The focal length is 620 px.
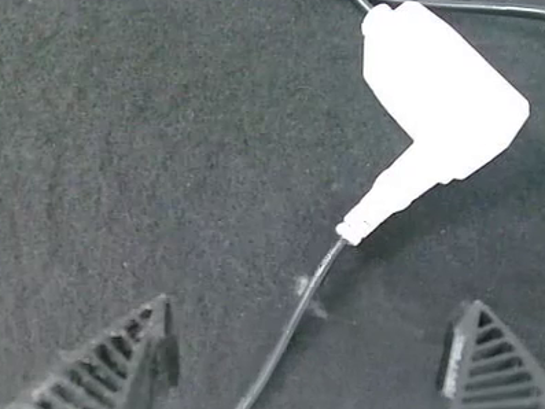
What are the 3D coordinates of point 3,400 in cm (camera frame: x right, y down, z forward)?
(-8.5, 6.2, 18.9)

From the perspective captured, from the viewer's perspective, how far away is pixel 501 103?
18.4 centimetres

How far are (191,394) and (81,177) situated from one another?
8.2 cm

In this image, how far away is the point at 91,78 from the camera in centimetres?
21.9

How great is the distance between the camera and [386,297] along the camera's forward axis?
0.641ft

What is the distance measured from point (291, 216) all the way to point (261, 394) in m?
0.057

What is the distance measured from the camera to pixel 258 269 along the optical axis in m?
0.199

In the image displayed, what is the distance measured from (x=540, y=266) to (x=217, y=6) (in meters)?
0.137

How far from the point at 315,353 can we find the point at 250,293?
27 millimetres

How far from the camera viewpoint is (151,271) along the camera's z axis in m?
0.199

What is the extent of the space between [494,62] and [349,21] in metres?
0.049

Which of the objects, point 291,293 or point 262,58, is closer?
point 291,293

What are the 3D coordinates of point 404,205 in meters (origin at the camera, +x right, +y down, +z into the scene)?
(0.039, 0.000, 0.193)

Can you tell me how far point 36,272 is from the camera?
20.0 centimetres

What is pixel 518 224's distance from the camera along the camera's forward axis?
200mm

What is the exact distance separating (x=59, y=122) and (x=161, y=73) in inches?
1.56

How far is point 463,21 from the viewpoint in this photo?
0.717ft

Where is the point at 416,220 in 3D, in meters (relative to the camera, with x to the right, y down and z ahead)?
(0.045, 0.005, 0.201)

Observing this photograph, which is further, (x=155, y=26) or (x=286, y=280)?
(x=155, y=26)

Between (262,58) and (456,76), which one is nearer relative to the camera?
(456,76)

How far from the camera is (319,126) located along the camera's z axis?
0.692ft
